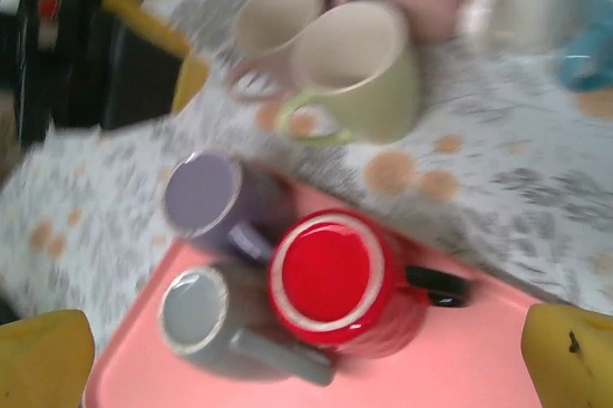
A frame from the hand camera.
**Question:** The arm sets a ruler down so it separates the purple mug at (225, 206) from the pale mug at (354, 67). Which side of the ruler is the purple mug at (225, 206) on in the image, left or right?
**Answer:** Left

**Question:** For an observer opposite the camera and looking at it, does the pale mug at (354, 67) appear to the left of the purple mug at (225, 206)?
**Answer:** Yes

